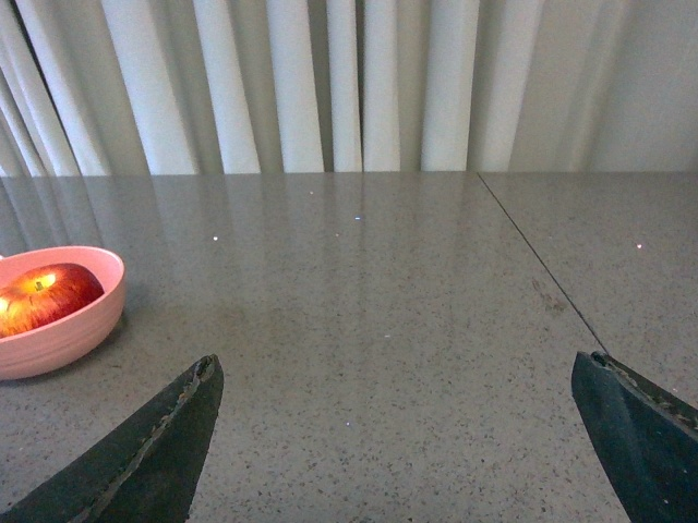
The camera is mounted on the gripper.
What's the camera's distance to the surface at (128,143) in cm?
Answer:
About 73.4 cm
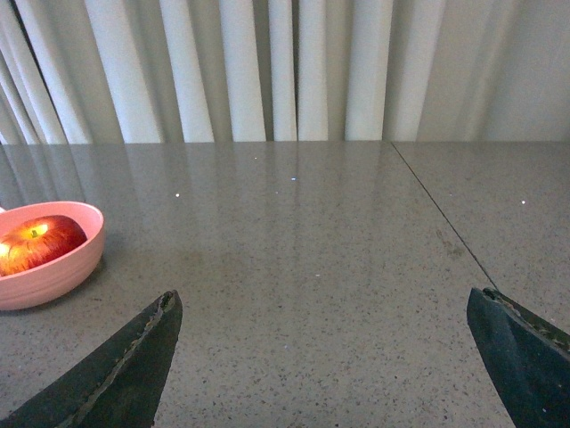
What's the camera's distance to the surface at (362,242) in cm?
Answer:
About 40.5 cm
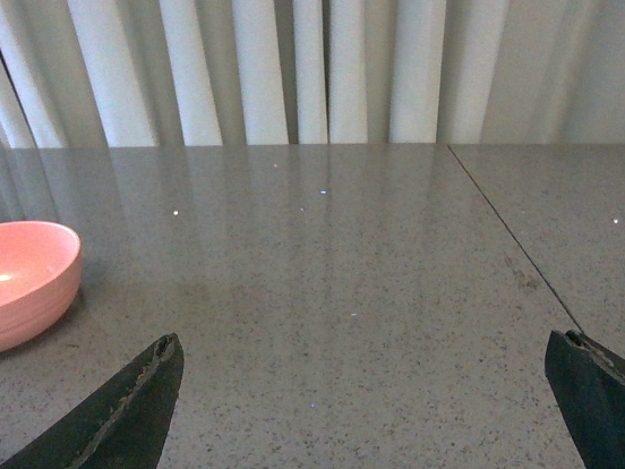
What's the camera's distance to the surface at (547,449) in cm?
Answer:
About 24.7 cm
